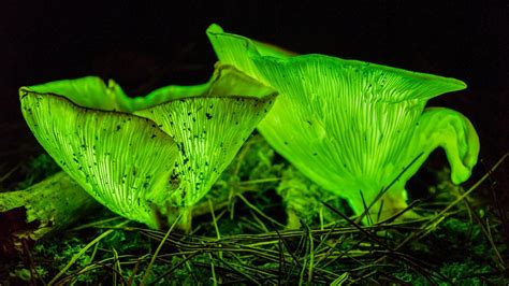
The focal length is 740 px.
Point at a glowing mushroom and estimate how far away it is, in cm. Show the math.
Position in the image: (353, 122)
Edges: (207, 33), (469, 171)
Span in the image = √((469 − 207)² + (171 − 33)²) = 296 px
Actual span ≈ 16.0 cm
Depth = focal length × actual span ÷ span in the image = 740 × 16.0 ÷ 296 = 40.0 cm
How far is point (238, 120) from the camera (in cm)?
36.9
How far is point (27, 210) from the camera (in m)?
0.380
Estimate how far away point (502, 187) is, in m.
0.449
